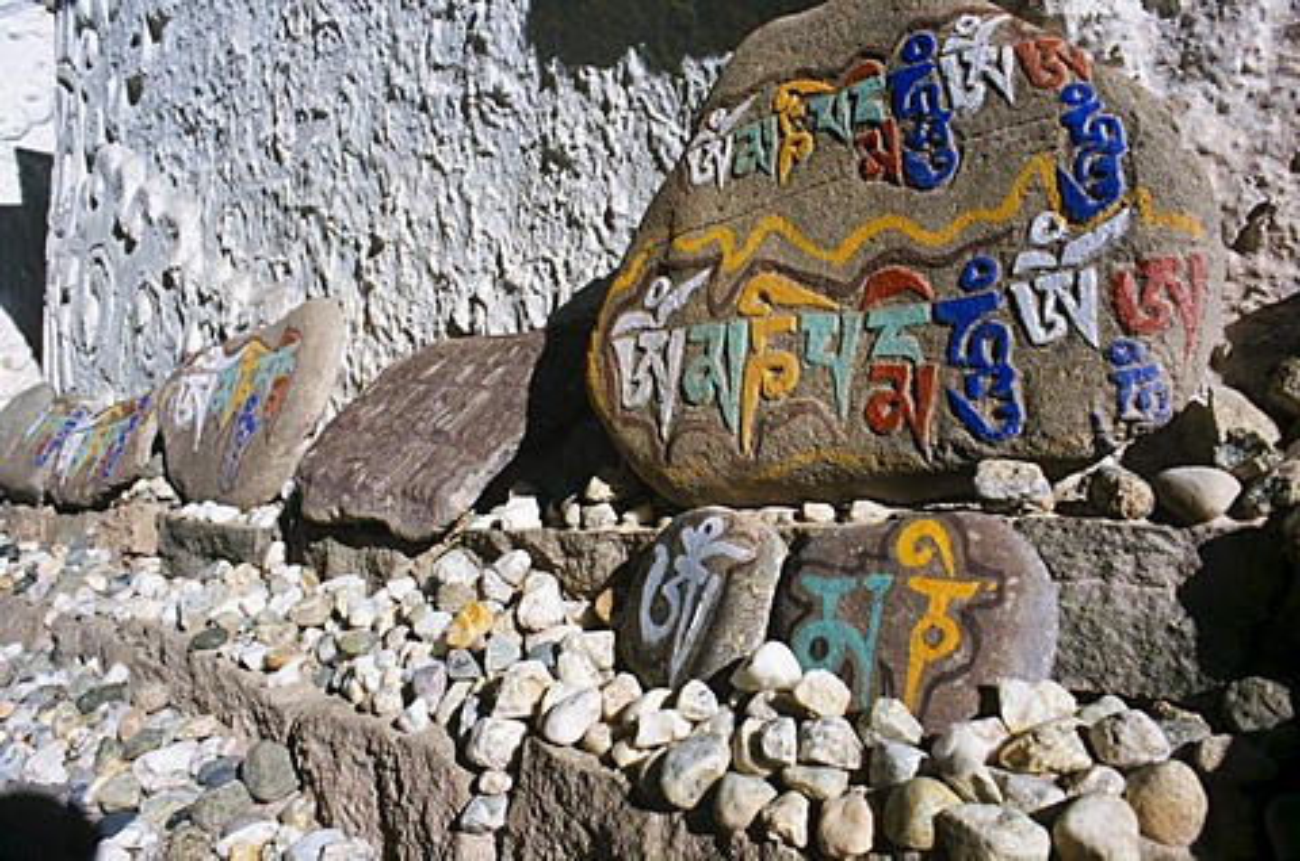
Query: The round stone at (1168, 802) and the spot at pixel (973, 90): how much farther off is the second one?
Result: 0.43 meters
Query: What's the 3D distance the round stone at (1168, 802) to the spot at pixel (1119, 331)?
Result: 0.47 meters
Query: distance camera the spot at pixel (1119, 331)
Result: 1.58 meters
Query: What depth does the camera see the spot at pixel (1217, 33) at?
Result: 1.73 meters
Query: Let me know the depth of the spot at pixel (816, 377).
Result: 1.79 meters
